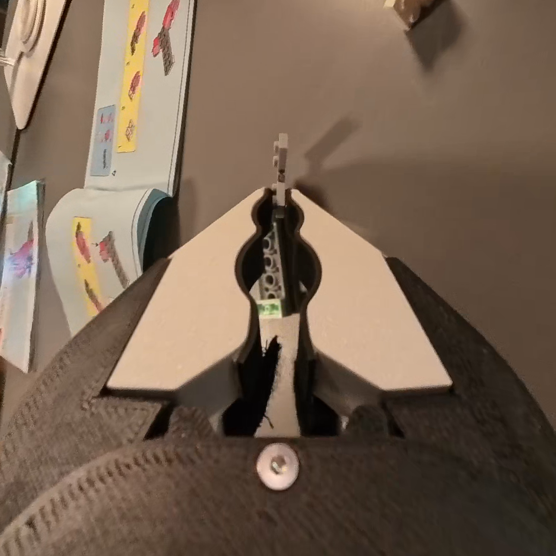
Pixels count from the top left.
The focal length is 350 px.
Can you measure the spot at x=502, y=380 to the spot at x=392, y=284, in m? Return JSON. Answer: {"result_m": 0.030}
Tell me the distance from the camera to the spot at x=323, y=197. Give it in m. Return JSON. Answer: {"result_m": 0.140}
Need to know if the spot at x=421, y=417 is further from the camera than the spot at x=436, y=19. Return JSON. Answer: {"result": false}
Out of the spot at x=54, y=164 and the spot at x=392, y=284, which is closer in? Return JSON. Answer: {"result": "spot at x=392, y=284"}
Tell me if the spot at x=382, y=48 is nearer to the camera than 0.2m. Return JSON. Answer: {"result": true}
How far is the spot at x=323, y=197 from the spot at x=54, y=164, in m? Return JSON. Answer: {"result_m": 0.318}
